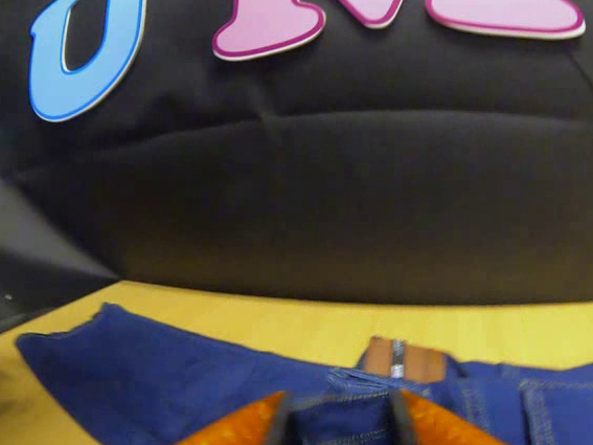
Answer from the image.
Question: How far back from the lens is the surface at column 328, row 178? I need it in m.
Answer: 0.328 m

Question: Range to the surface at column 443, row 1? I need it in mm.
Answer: 215 mm

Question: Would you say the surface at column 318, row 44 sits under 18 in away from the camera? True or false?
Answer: true

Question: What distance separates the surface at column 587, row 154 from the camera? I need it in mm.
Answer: 218 mm

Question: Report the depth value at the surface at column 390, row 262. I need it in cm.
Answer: 35.1 cm

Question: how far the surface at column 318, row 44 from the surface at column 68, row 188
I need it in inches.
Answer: 19.1 in

